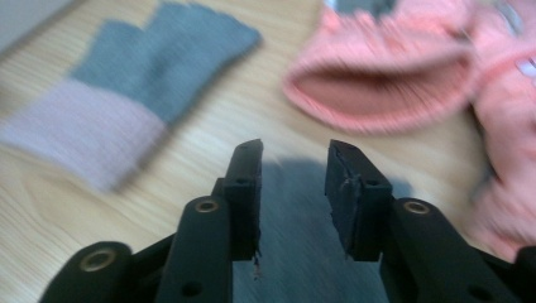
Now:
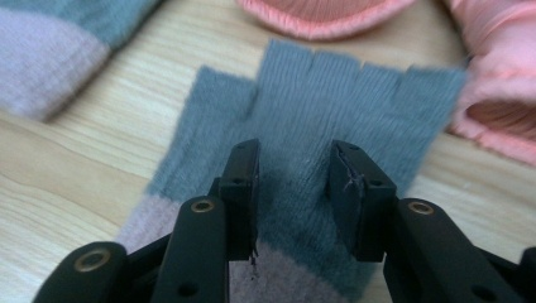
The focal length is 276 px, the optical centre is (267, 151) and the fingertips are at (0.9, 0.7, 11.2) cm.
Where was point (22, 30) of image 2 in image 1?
[98, 108]
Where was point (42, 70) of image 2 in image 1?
[113, 148]
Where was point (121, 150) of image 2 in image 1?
[170, 223]
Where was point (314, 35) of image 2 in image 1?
[350, 128]
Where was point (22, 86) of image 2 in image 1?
[97, 164]
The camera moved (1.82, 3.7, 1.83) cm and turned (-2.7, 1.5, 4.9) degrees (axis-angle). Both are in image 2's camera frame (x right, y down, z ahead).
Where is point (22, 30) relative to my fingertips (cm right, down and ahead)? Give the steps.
Same point in image 1: (98, 108)
Lens distortion: small
Corrected for the turn = (98, 108) rotated by (2.7, -1.5, -4.9) degrees = (83, 109)
Parallax in y = 109 - 30 = 79 px
Pixels from centre = 109 - 151 = -42 px
Depth = (focal length × move down - pixels from centre × move ahead) / parallax = (276 × 3.7 - (-42) × 1.83) / 79 = (1021.2 - (-76.86)) / 79 = 1098.06 / 79 = 13.9 cm
Right of the camera ≈ -12.5 cm
Down from the camera ≈ -6.1 cm
From the fingertips = (right, down, depth) - fingertips = (-12.5, -6.1, 13.9) - (0.9, 0.7, 11.2) = (-13.4, -6.8, 2.7) cm
Is that point where the fingertips would close? no
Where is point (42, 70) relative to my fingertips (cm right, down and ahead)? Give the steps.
Same point in image 1: (113, 148)
Lens distortion: small
Corrected for the turn = (113, 148) rotated by (2.7, -1.5, -4.9) degrees = (103, 149)
Parallax in y = 149 - 70 = 79 px
Pixels from centre = 149 - 151 = -2 px
Depth = (focal length × move down - pixels from centre × move ahead) / parallax = (276 × 3.7 - (-2) × 1.83) / 79 = (1021.2 - (-3.66)) / 79 = 1024.86 / 79 = 13.0 cm
Right of the camera ≈ -10.8 cm
Down from the camera ≈ -3.8 cm
From the fingertips = (right, down, depth) - fingertips = (-10.8, -3.8, 13.0) - (0.9, 0.7, 11.2) = (-11.7, -4.5, 1.8) cm
Is that point where the fingertips would close? no
